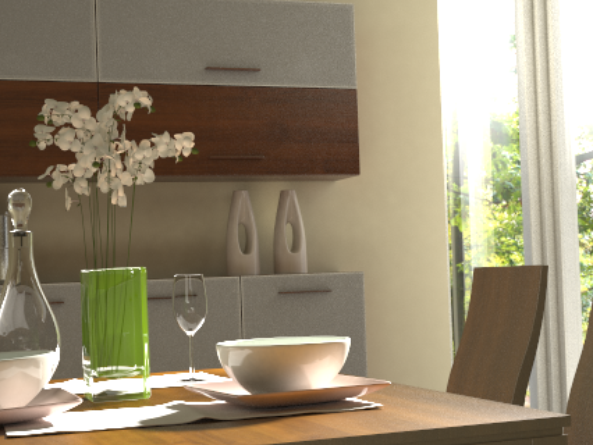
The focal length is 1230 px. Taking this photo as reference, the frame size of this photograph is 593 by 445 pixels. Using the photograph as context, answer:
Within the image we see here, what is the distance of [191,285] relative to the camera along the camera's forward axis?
2696mm

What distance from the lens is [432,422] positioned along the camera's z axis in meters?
1.82

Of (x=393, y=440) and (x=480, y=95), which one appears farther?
(x=480, y=95)

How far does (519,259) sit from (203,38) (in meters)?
2.07

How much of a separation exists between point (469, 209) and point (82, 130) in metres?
4.10

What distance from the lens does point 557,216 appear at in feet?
20.8

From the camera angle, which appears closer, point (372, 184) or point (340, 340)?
point (340, 340)

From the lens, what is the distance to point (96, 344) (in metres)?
2.37

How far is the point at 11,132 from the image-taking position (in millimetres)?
5186

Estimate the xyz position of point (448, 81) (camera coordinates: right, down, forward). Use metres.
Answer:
(0.78, -0.72, 6.30)

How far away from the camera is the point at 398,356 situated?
6013mm

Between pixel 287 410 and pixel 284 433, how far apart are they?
0.26m

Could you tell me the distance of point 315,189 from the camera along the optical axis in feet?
19.4

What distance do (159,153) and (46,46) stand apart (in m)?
2.98

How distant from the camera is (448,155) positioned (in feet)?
20.6

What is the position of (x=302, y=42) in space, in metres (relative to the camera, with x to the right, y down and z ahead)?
(0.03, -0.81, 5.58)

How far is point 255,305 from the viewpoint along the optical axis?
5458 millimetres

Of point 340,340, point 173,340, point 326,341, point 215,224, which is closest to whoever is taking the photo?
point 340,340

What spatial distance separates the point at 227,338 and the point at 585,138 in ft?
6.85

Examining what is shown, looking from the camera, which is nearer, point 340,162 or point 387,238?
point 340,162

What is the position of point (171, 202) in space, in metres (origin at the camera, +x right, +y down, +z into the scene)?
(-0.56, -0.09, 5.72)

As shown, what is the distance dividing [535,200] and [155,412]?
456 centimetres

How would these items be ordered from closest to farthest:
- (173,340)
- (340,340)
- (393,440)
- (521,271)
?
(393,440)
(340,340)
(521,271)
(173,340)
